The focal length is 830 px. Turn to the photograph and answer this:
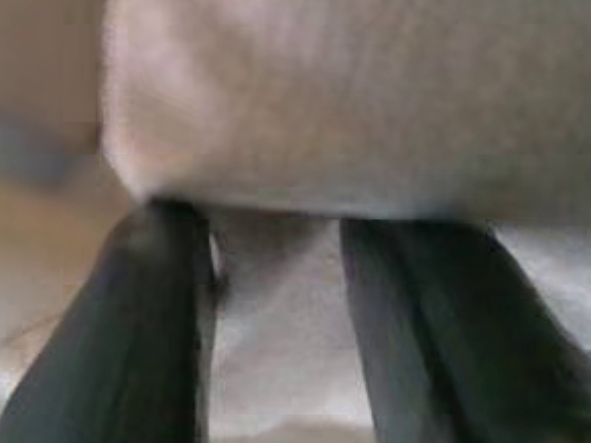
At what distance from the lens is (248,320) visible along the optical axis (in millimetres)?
99

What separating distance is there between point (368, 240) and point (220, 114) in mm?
17

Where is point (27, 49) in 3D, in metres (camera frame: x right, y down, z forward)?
(-0.314, -0.200, 0.939)

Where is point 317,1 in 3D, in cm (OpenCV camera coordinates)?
(0.2, -1.8, 6.9)

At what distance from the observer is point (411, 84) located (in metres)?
0.070

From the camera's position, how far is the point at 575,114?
6.9 centimetres

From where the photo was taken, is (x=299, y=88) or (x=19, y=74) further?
(x=19, y=74)

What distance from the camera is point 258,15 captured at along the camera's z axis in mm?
71

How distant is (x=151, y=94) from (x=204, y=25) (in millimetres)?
10

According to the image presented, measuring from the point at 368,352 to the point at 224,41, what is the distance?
0.030m

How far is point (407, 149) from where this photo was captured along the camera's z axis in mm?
72

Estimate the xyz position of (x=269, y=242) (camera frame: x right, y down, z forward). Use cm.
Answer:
(-0.3, 0.2, 8.4)

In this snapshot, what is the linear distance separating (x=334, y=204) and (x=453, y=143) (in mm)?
12

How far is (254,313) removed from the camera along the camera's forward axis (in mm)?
98

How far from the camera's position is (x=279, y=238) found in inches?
3.26

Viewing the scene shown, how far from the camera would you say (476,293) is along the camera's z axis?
0.068 meters

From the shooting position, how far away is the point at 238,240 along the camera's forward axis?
8.4 cm
